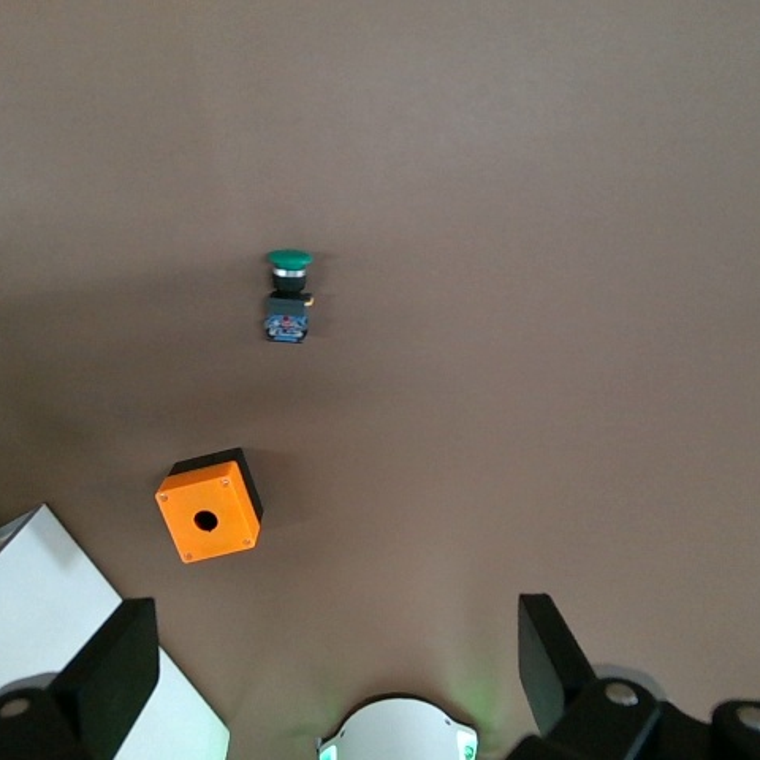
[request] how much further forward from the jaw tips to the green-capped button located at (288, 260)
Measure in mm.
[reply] 380 mm
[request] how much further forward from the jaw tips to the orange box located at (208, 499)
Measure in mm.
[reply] 384 mm
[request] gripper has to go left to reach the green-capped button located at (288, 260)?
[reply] Yes
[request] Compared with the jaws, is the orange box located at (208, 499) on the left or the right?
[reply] Left
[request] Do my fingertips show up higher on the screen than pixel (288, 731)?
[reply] Yes
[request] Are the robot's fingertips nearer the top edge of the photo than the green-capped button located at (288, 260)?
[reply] No
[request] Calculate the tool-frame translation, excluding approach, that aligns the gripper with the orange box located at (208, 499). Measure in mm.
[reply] Left 140 mm; down 91 mm
